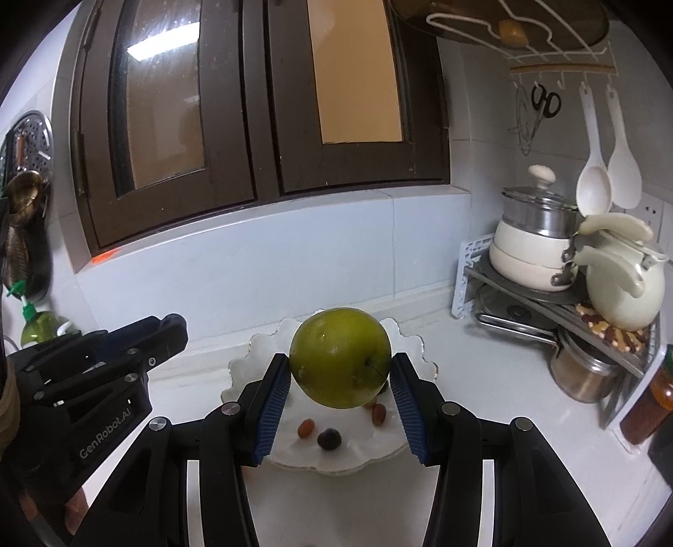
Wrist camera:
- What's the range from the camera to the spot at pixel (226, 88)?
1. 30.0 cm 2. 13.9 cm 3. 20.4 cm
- 1. 30.0 cm
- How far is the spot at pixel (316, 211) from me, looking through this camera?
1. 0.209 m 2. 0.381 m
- 2. 0.381 m
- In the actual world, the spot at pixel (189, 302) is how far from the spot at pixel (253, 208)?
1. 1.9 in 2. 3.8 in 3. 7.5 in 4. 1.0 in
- 3. 7.5 in
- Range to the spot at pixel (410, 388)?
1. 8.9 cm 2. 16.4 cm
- 1. 8.9 cm
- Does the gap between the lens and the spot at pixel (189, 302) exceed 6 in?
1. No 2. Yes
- 2. Yes
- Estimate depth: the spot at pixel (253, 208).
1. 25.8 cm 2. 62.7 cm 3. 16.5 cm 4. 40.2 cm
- 4. 40.2 cm
